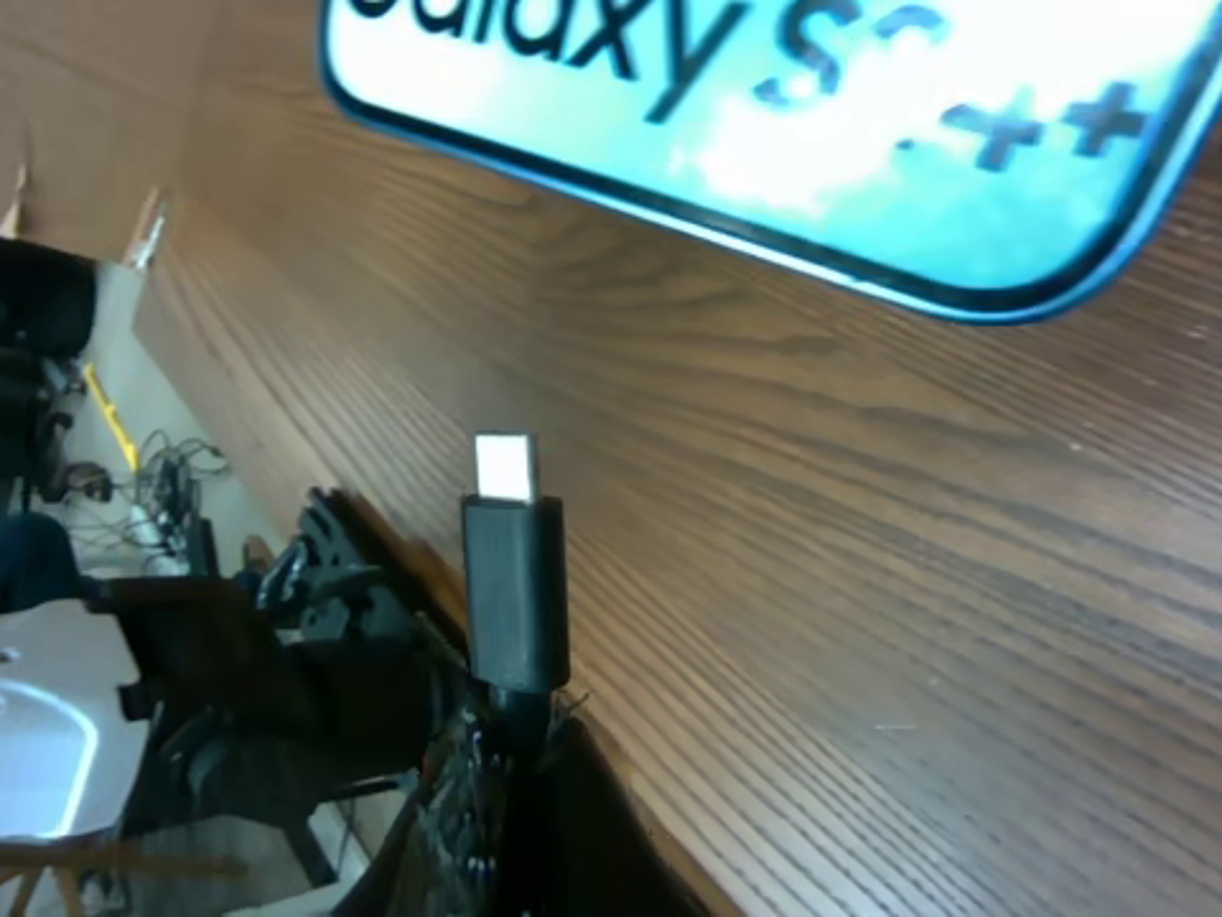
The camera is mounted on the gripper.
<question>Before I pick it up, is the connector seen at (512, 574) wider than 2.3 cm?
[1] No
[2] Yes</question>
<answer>[1]</answer>
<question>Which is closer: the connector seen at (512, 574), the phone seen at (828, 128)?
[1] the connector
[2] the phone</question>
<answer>[2]</answer>
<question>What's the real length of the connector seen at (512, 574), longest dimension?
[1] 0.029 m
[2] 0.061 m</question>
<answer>[1]</answer>
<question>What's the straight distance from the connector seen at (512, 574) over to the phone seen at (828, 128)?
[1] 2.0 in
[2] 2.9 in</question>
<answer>[1]</answer>
